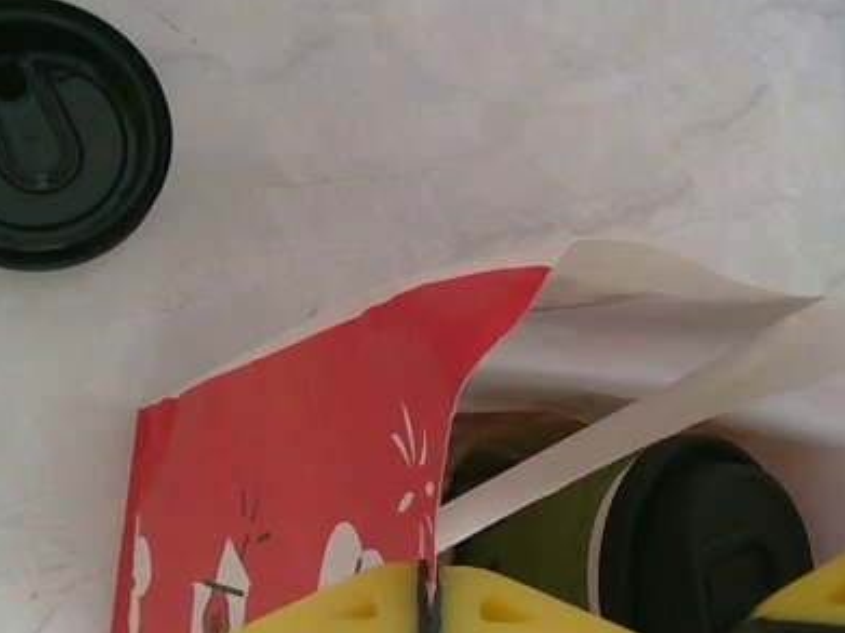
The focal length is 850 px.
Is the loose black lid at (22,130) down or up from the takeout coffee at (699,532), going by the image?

up

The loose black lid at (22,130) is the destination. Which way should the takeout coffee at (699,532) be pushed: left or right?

left

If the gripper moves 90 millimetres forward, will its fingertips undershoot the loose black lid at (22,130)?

yes

